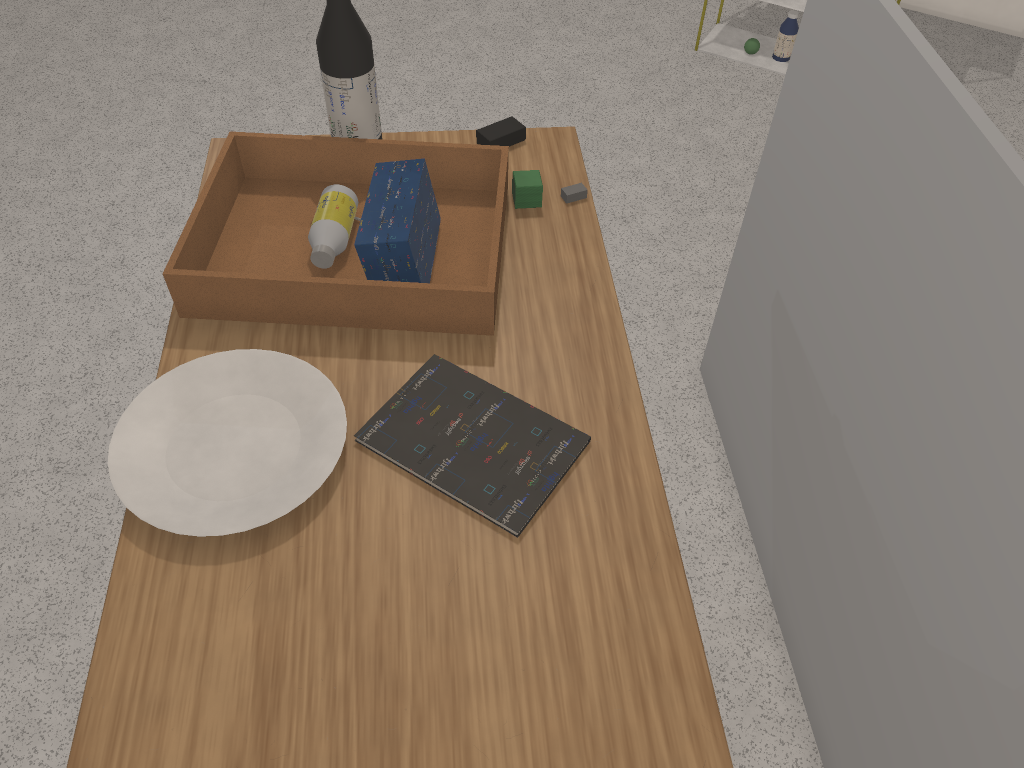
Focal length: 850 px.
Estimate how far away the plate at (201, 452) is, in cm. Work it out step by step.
True size ≈ 25.2 cm
Opposite edges: (114, 487), (340, 397)
Size in the image = sqrt((340 - 114)^2 + (487 - 397)^2) = 243 px
Depth = focal length * true size / size in the image = 850 * 25.2 / 243 = 88.1 cm
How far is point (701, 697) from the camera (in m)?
0.786
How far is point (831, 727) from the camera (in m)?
1.322
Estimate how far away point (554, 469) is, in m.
0.934
